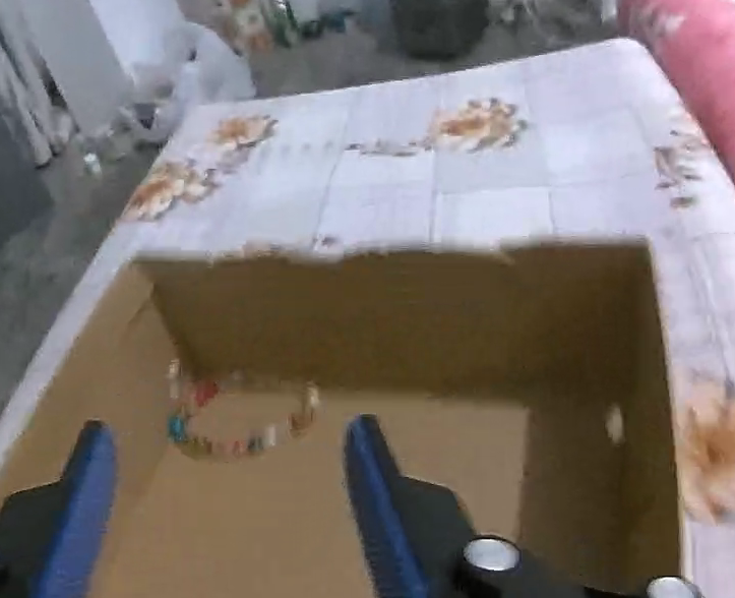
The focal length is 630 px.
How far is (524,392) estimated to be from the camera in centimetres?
33.3

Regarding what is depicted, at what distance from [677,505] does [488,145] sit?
379mm

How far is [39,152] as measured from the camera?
1693mm

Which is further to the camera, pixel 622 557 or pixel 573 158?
pixel 573 158

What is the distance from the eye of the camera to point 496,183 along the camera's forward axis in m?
0.477

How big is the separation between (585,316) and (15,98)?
1.814 meters

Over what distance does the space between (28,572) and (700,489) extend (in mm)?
300

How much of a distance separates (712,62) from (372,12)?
5.270ft

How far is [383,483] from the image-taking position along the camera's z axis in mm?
100

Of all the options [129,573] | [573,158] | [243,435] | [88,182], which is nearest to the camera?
[129,573]

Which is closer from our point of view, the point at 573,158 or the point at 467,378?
the point at 467,378

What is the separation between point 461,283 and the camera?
0.292 metres

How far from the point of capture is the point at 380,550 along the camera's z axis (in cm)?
9.4

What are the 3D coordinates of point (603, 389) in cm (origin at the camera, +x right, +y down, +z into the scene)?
(12.9, 4.8, 31.9)

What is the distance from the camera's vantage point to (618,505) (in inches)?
10.95

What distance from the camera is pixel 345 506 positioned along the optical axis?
1.016 feet

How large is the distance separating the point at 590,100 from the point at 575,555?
16.08 inches

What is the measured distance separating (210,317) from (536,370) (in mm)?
180

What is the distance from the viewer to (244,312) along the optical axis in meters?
0.335

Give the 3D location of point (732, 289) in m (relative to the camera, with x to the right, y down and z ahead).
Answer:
(0.228, -0.004, 0.340)

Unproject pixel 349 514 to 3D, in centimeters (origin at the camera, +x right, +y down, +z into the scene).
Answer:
(-0.6, 10.9, 30.7)

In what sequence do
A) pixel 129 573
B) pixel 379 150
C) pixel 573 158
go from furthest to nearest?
pixel 379 150, pixel 573 158, pixel 129 573

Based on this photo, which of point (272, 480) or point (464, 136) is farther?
point (464, 136)
